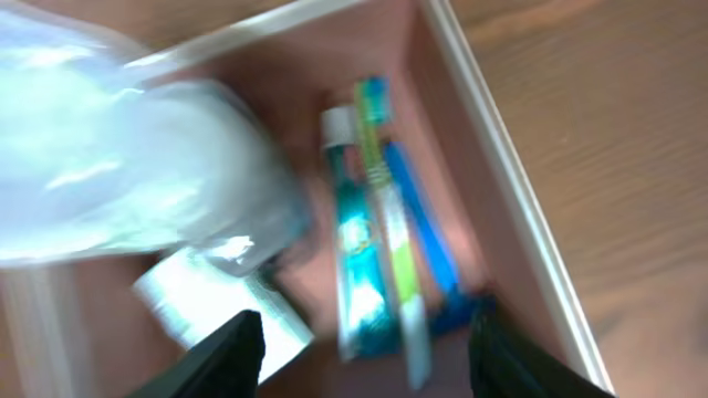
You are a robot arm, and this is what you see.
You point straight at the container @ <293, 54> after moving 1 inch to the left and 2 inches up.
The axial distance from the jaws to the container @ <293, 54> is 5 inches.
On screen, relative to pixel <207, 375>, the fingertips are higher.
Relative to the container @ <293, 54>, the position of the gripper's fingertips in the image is lower.
